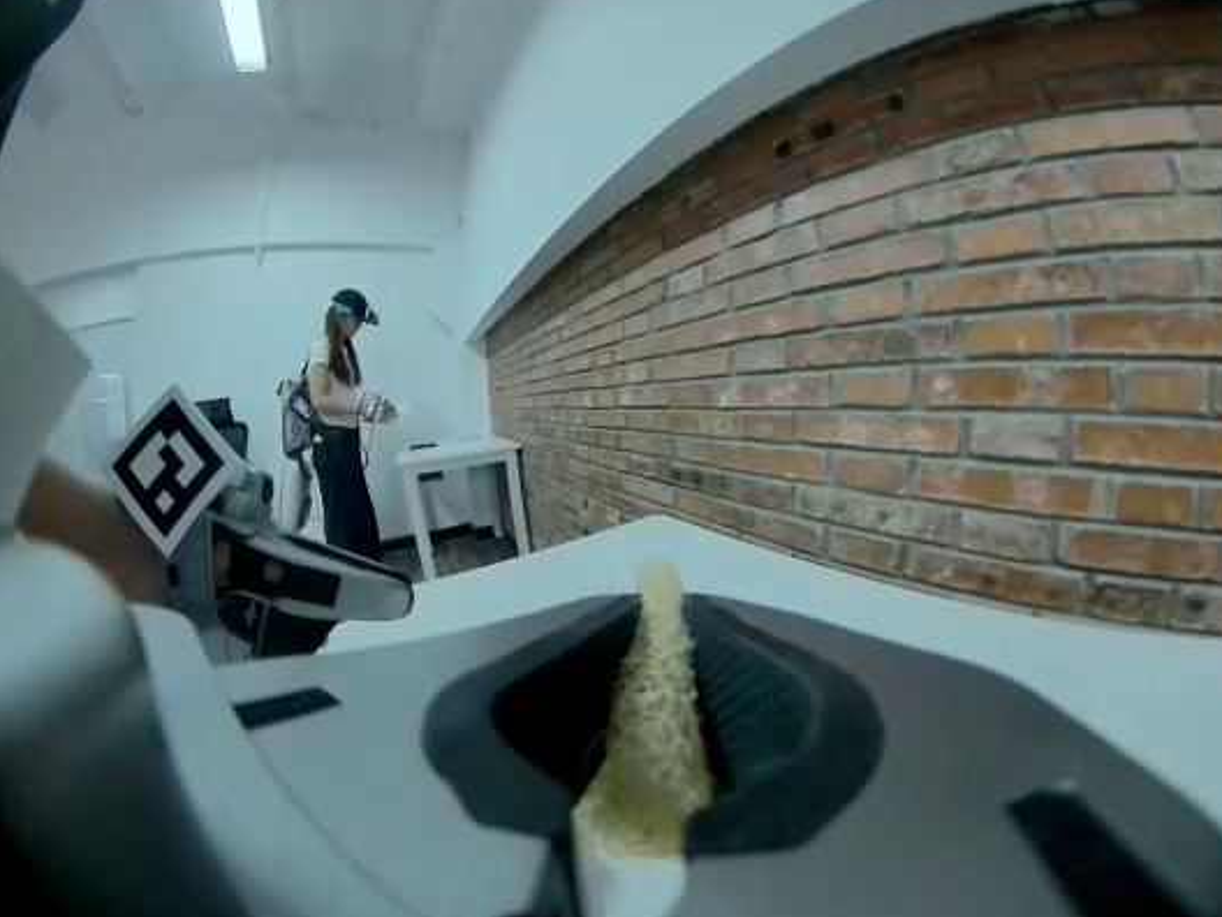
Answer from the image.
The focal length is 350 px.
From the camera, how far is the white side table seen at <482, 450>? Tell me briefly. Estimated at 62.3 inches.
